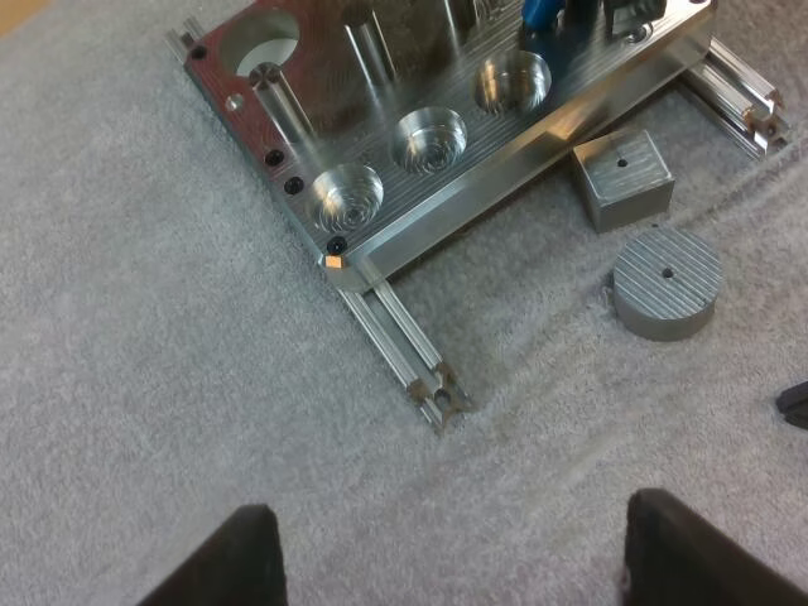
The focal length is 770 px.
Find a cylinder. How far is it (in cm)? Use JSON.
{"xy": [273, 91], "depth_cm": 37.8}
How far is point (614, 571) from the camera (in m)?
0.352
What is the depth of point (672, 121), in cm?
43.5
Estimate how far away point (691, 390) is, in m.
0.376
